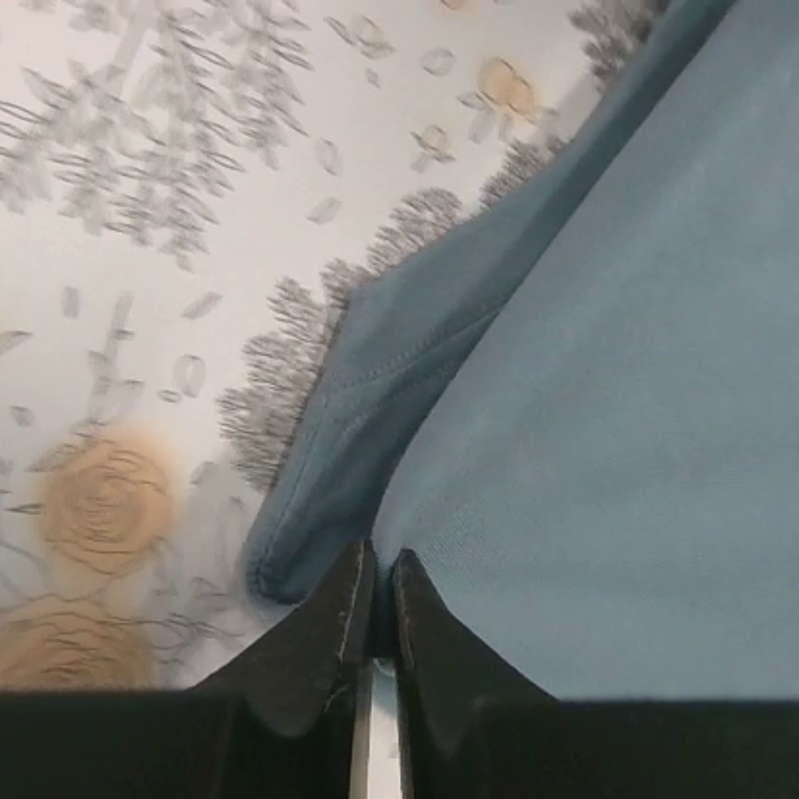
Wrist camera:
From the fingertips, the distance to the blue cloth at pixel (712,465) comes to 12.7 cm.
